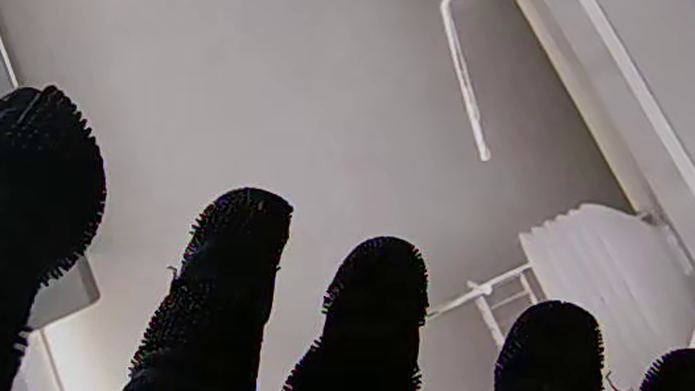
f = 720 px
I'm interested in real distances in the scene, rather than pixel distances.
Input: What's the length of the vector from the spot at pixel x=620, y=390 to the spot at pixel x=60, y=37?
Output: The distance separating the spot at pixel x=620, y=390 and the spot at pixel x=60, y=37 is roughly 41.7cm.
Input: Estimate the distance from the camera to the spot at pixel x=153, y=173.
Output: Relative to the camera, the spot at pixel x=153, y=173 sits at a depth of 46.2cm.
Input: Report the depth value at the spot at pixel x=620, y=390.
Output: The spot at pixel x=620, y=390 sits 44.1cm from the camera.
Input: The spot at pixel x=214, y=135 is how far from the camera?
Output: The scene depth at the spot at pixel x=214, y=135 is 46.6cm.
